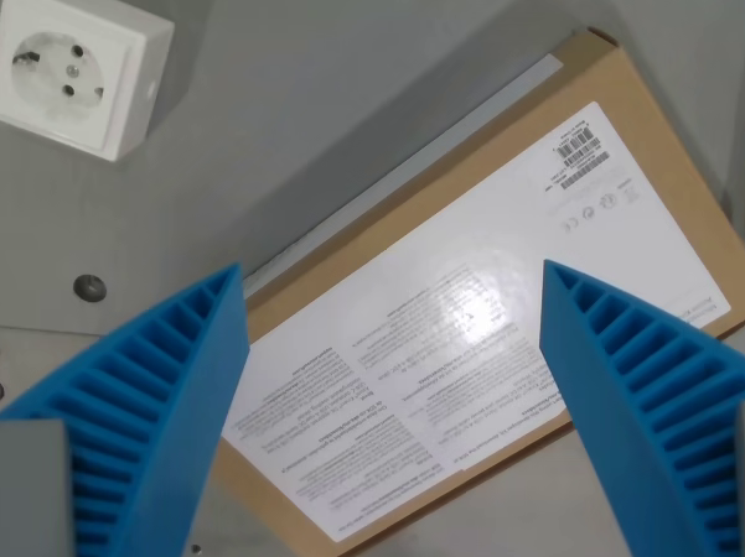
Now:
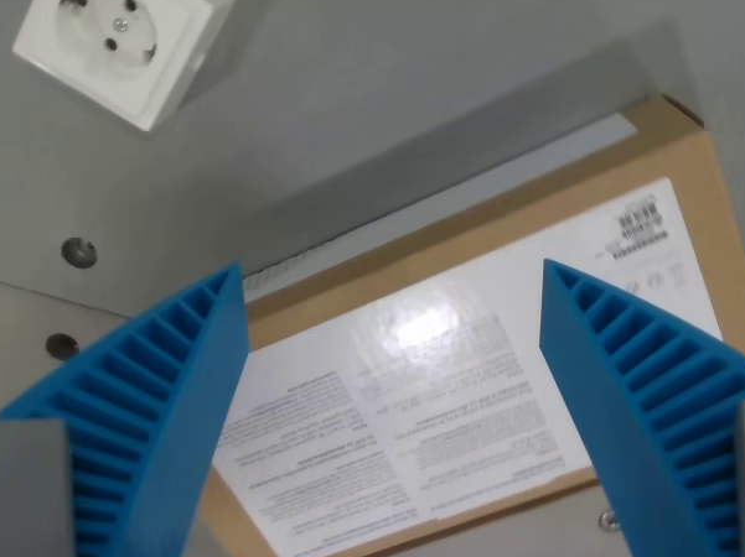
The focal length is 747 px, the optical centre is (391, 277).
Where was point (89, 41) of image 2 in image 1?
[49, 91]
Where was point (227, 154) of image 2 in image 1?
[198, 169]
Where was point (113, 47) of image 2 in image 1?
[71, 92]
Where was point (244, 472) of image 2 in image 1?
[273, 458]
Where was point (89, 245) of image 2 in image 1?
[97, 279]
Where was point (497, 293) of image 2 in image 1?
[463, 244]
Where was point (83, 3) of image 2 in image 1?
[36, 58]
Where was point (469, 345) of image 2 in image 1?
[449, 298]
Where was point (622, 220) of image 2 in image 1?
[562, 151]
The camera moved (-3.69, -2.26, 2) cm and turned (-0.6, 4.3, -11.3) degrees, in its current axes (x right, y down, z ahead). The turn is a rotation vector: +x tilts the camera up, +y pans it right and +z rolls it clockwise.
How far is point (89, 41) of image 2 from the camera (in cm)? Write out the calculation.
In image 1: (49, 91)
Lens distortion: small
With the camera's turn undone = (49, 91) rotated by (0.6, -4.3, 11.3) degrees = (24, 4)
Disparity in x = 24 − 89 = -65 px
Pixels from centre = 24 − 391 = -367 px
Depth = (focal length × move right − pixels from centre × move ahead) ÷ disparity = (747 × (-3.69) − (-367) × 2) ÷ (-65) = (-2756.43 − (-734)) ÷ (-65) = -2022.43 ÷ (-65) = 31.1 cm
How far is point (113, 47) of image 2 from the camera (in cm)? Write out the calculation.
In image 1: (71, 92)
Lens distortion: small
With the camera's turn undone = (71, 92) rotated by (0.6, -4.3, 11.3) degrees = (47, 10)
Disparity in x = 47 − 113 = -66 px
Pixels from centre = 47 − 391 = -344 px
Depth = (focal length × move right − pixels from centre × move ahead) ÷ disparity = (747 × (-3.69) − (-344) × 2) ÷ (-66) = (-2756.43 − (-688)) ÷ (-66) = -2068.43 ÷ (-66) = 31.3 cm
